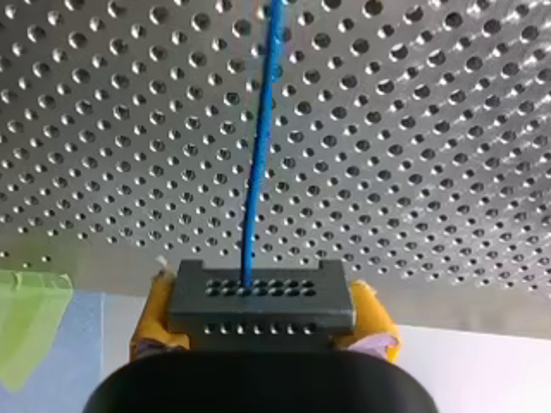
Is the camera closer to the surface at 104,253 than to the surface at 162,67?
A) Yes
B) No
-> B)
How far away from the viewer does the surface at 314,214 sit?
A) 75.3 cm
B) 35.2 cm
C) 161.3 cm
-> B)
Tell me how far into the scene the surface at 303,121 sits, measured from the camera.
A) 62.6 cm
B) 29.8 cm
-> B)
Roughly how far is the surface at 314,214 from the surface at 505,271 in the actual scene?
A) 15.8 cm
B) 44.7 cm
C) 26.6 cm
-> A)
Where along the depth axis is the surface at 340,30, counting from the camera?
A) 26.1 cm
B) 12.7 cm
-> A)
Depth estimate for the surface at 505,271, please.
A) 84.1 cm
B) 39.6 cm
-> B)
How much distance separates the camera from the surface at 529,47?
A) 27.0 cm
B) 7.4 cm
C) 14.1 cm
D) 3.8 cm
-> A)
